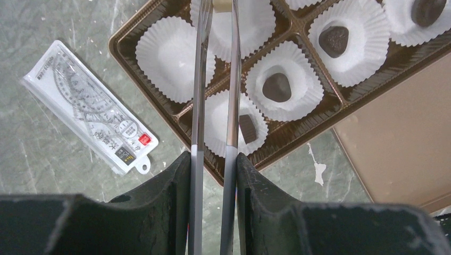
[request] 0.071 metres of clearance, enough for the dark chunk at x=334, y=36? Yes or no?
[reply] yes
